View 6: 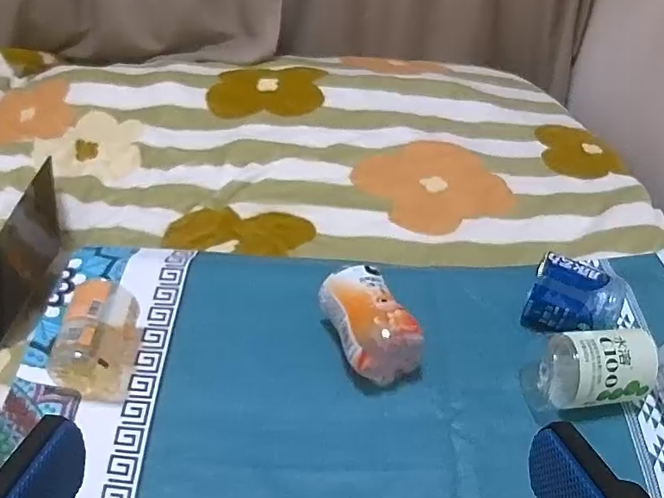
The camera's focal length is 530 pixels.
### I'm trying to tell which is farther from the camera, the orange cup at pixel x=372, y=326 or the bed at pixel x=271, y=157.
Checking the orange cup at pixel x=372, y=326 against the bed at pixel x=271, y=157, the farther from the camera turns out to be the bed.

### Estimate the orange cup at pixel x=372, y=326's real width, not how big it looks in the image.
A grasp on the orange cup at pixel x=372, y=326 requires a jaw opening of about 5.5 cm.

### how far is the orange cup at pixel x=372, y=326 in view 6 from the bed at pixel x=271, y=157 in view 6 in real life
The 3D distance between the bed at pixel x=271, y=157 in view 6 and the orange cup at pixel x=372, y=326 in view 6 comes to 64.8 cm.

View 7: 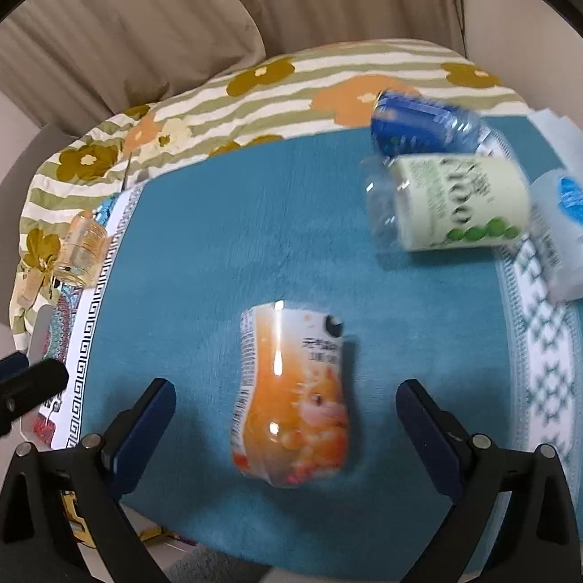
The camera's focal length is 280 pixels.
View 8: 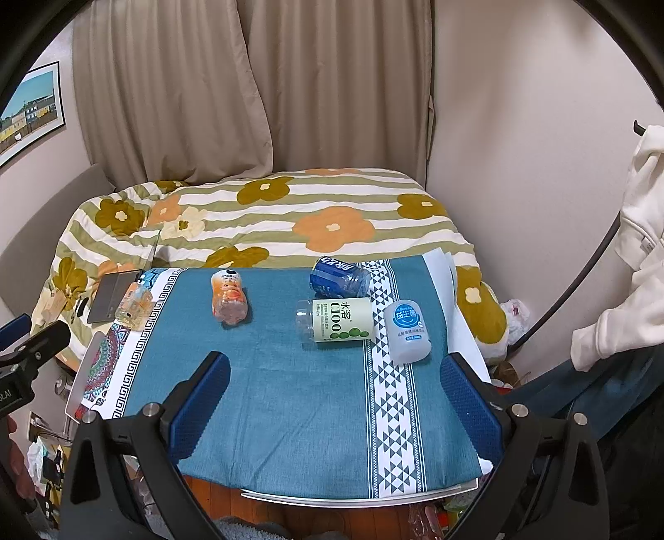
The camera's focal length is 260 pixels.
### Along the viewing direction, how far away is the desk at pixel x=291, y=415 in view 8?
The camera sees the desk at pixel x=291, y=415 in view 8 at a depth of 30.2 cm.

